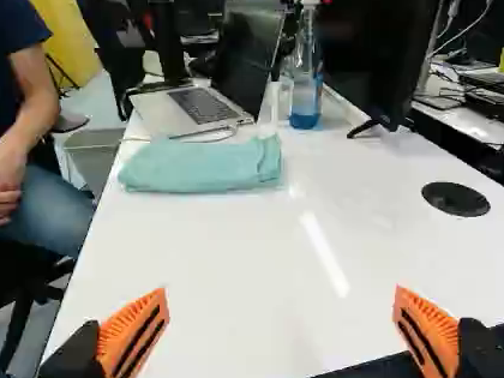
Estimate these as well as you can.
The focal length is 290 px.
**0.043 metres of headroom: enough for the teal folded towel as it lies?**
yes

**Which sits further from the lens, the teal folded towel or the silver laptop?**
the silver laptop

